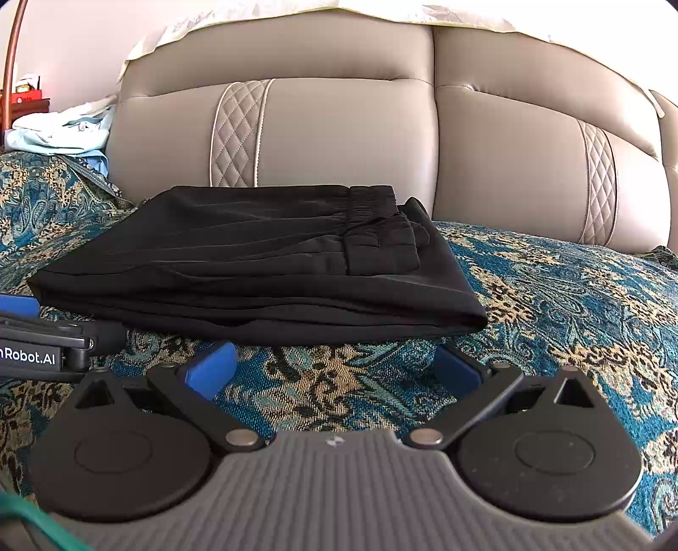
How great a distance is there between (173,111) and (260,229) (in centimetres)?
43.7

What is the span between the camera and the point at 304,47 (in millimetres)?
475

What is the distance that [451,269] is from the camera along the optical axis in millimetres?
201

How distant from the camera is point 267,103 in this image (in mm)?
467

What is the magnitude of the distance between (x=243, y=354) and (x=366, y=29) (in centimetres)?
58.9

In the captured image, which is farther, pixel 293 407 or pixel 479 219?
pixel 479 219

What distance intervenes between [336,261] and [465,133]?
42.4 cm

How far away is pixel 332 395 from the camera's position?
14.0 centimetres

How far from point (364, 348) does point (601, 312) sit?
0.205 m

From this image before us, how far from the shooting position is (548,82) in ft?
1.426

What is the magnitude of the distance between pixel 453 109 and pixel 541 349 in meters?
0.464

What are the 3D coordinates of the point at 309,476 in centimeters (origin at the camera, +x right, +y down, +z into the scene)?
(-0.5, 3.6, 4.7)

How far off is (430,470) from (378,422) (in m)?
0.086

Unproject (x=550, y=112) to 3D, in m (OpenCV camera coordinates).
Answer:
(0.406, -0.302, 0.442)

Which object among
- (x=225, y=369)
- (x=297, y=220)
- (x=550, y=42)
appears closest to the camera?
(x=225, y=369)

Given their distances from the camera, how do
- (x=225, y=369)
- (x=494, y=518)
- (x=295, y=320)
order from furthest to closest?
1. (x=295, y=320)
2. (x=225, y=369)
3. (x=494, y=518)

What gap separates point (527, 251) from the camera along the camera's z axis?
0.305 m

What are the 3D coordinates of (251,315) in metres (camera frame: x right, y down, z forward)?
(-0.046, 0.024, 0.166)

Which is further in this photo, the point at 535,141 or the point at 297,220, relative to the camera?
the point at 535,141

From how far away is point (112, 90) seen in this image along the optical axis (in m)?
0.759

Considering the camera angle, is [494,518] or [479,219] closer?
[494,518]

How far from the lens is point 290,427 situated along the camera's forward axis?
124 millimetres

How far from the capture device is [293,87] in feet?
1.551
